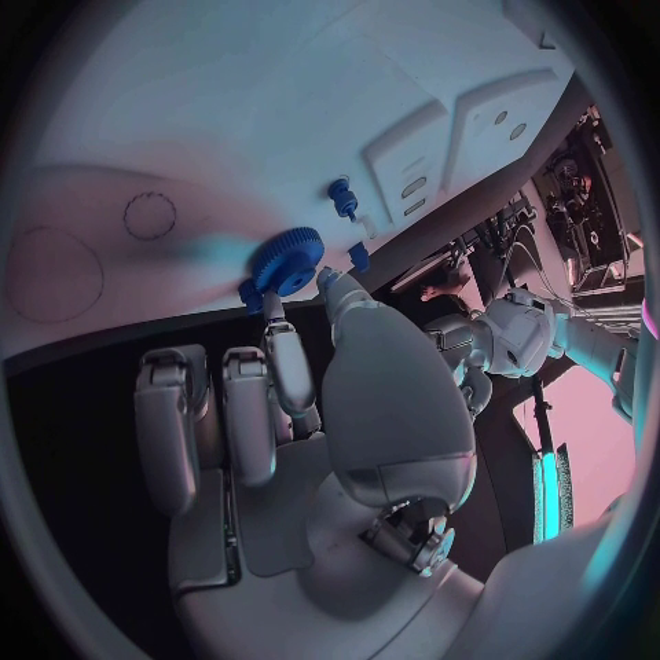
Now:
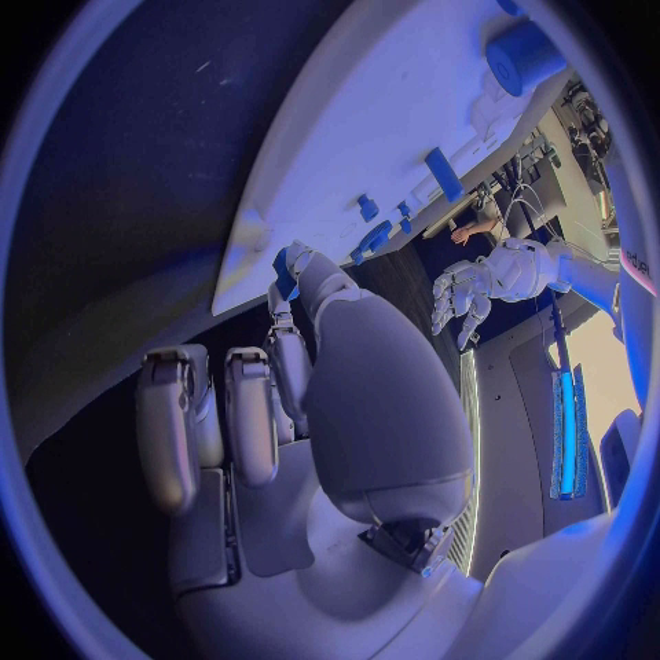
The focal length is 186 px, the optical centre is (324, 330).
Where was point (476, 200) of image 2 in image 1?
[448, 260]
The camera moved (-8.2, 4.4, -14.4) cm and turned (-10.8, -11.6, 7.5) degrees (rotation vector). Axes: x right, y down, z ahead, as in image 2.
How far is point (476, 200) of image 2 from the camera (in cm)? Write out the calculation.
Match in image 1: (448, 260)
Lens distortion: too large to triangulate
Depth by eye ≈ 112.7 cm
